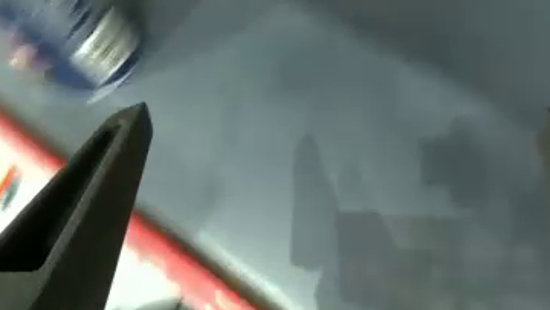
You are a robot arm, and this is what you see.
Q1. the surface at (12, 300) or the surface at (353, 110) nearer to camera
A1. The surface at (12, 300).

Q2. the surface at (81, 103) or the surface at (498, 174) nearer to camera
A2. The surface at (498, 174).

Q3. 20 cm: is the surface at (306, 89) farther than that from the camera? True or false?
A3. True.

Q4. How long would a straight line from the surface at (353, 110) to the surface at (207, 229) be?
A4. 10.2 cm.

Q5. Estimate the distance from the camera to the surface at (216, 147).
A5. 27.9 cm.

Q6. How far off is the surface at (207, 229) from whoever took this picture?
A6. 26.4 cm.

